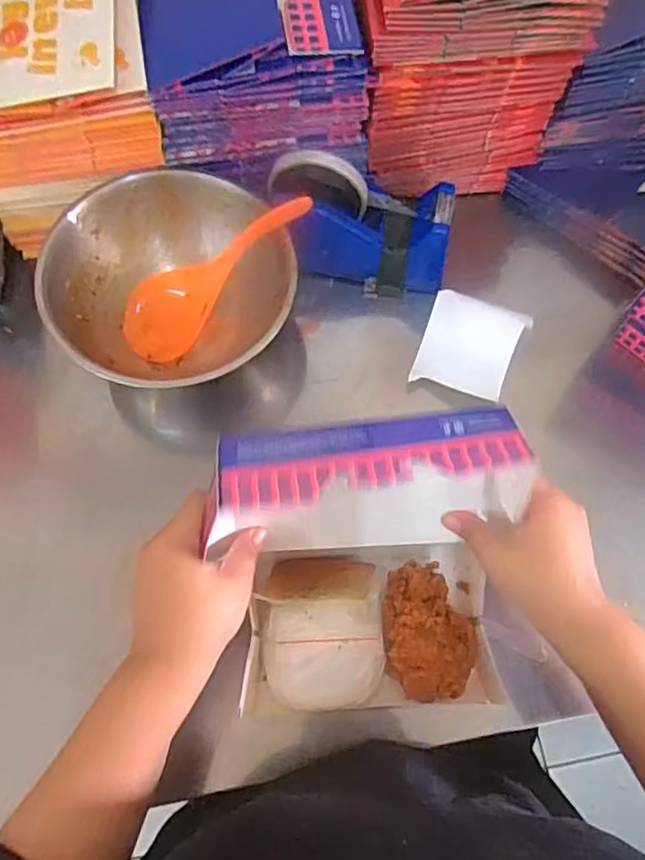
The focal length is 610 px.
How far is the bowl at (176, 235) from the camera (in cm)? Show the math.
Edges: (34, 275), (298, 275)
True span ≈ 22.2 cm
Span in pixels = 298 - 34 = 264 px
Depth = focal length × true span / span in pixels = 610 × 22.2 / 264 = 51.3 cm
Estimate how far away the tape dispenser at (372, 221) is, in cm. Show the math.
Edges: (267, 189), (450, 234)
True span ≈ 15.9 cm
Span in pixels = √((450 - 267)² + (234 - 189)²) = 188 px
Depth = focal length × true span / span in pixels = 610 × 15.9 / 188 = 51.6 cm
